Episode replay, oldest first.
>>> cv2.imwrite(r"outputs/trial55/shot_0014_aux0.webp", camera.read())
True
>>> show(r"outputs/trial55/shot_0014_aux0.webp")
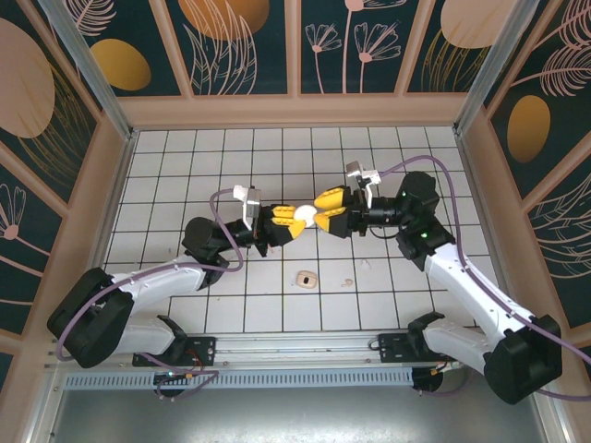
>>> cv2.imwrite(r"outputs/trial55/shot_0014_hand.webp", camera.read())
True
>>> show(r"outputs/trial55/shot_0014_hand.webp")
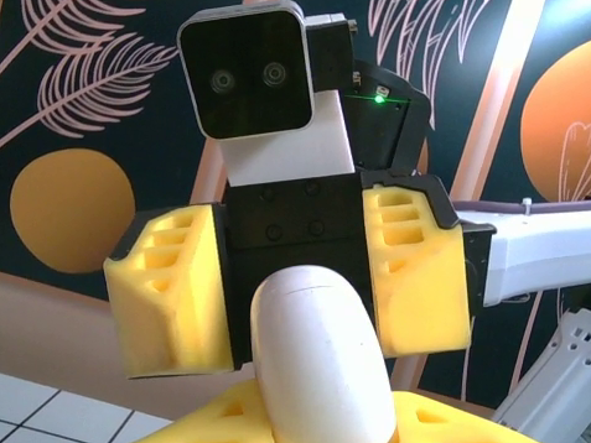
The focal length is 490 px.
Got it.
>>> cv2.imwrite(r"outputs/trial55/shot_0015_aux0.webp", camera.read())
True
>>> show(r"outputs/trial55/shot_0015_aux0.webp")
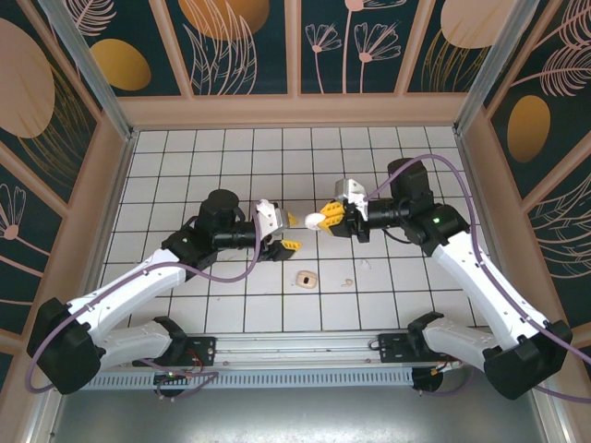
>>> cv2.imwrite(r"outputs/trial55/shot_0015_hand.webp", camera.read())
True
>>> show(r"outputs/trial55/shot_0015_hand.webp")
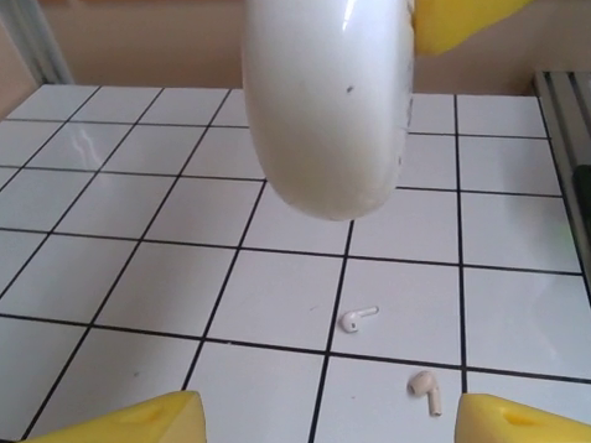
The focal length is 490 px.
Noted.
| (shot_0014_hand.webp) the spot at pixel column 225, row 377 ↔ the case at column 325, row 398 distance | 689 mm |
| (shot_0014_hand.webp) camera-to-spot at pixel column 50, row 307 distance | 721 mm |
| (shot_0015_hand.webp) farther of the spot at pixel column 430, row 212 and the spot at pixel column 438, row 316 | the spot at pixel column 430, row 212 |
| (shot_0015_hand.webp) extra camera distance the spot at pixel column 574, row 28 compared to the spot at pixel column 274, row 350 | 222 mm |
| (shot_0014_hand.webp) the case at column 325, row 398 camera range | 67 mm |
